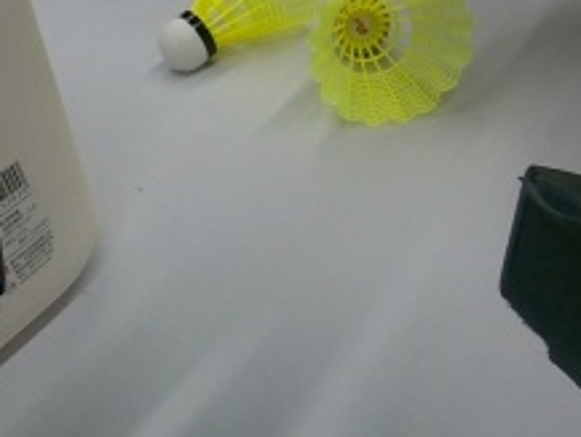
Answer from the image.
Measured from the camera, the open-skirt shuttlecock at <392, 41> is 10 inches away.
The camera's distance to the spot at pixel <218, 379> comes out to 7 inches.
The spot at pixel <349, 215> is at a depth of 8 inches.
